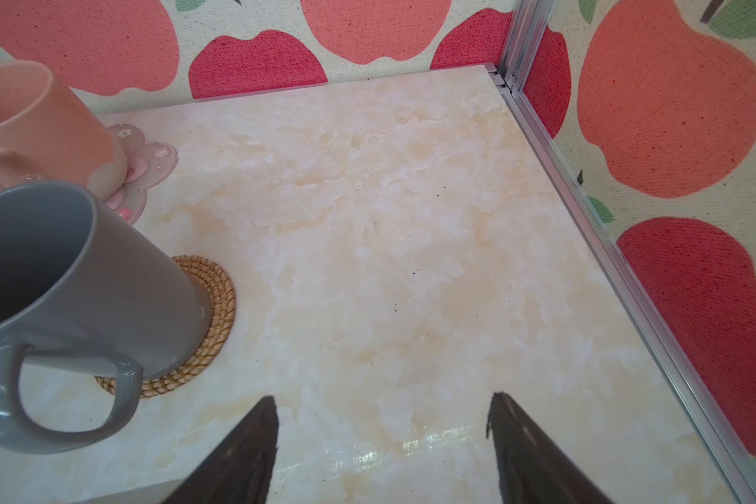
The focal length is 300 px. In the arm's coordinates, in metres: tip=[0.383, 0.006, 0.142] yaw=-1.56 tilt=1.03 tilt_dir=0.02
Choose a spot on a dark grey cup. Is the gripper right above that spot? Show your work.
Dark grey cup: pixel (73, 296)
Spot straight below the gripper: (383, 429)
Gap right in the image ≈ -0.139 m
Gap up in the image ≈ 0.045 m
Image right, in the arm's axes = (cos(yaw), sin(yaw)) = (cos(-1.56), sin(-1.56)) = (0.011, -1.000)
Image up, in the arm's axes = (-sin(yaw), cos(yaw)) = (1.000, 0.011)
Move = gap right × image right + gap up × image up = -0.139 × (0.011, -1.000) + 0.045 × (1.000, 0.011) = (0.043, 0.139) m
Target = tip + move = (0.383, 0.006) + (0.043, 0.139) = (0.426, 0.145) m
Length of the move = √(0.043² + 0.139²) = 0.145 m
Lined up (within 0.02 m)? 0.145 ≥ 0.02, so no
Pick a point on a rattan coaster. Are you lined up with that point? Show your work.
Rattan coaster: pixel (206, 270)
Spot straight below the gripper: (383, 429)
Gap right in the image ≈ -0.153 m
Gap up in the image ≈ 0.111 m
Image right, in the arm's axes = (cos(yaw), sin(yaw)) = (cos(-1.56), sin(-1.56)) = (0.011, -1.000)
Image up, in the arm's axes = (-sin(yaw), cos(yaw)) = (1.000, 0.011)
Move = gap right × image right + gap up × image up = -0.153 × (0.011, -1.000) + 0.111 × (1.000, 0.011) = (0.109, 0.154) m
Target = tip + move = (0.383, 0.006) + (0.109, 0.154) = (0.492, 0.160) m
Length of the move = √(0.109² + 0.154²) = 0.189 m
Lined up (within 0.02 m)? 0.189 ≥ 0.02, so no
